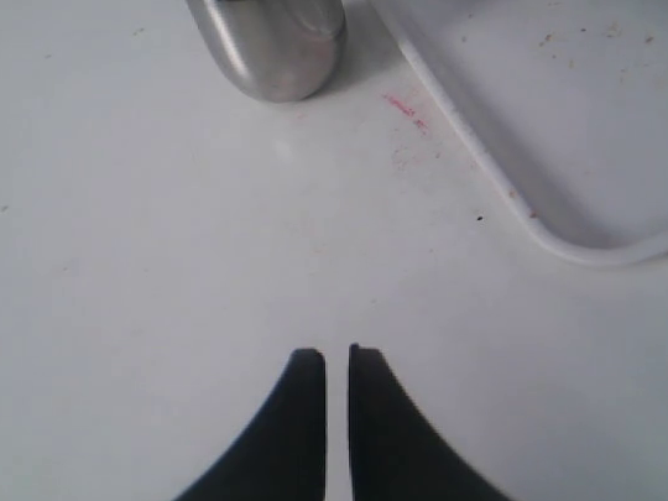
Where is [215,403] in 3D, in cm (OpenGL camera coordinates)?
(-6.1, -8.0, -31.9)

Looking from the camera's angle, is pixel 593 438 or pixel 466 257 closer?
pixel 593 438

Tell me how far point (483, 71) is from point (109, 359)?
0.305m

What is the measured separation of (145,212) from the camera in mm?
427

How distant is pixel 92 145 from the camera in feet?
1.611

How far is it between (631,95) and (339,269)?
20.7 cm

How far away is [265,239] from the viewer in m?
0.383

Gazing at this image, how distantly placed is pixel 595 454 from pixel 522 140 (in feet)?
0.631

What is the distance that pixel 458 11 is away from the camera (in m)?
0.463

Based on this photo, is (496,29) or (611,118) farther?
(496,29)

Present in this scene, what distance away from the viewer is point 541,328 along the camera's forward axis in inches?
11.81

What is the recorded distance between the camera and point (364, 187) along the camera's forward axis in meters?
0.388

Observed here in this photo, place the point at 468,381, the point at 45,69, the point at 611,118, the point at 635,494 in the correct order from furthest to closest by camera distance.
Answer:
1. the point at 45,69
2. the point at 611,118
3. the point at 468,381
4. the point at 635,494

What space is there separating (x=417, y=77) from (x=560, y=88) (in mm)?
96

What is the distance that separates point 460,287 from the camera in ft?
1.068

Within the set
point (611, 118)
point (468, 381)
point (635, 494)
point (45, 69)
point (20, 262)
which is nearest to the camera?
point (635, 494)

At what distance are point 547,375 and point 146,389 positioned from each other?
0.683ft

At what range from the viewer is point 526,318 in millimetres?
305

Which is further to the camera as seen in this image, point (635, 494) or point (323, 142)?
point (323, 142)

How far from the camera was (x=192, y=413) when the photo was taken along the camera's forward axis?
1.048 feet

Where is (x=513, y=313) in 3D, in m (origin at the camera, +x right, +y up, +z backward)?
(0.090, -0.031, -0.309)

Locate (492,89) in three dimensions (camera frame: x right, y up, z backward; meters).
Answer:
(0.106, 0.108, -0.407)

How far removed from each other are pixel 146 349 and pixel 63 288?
92mm
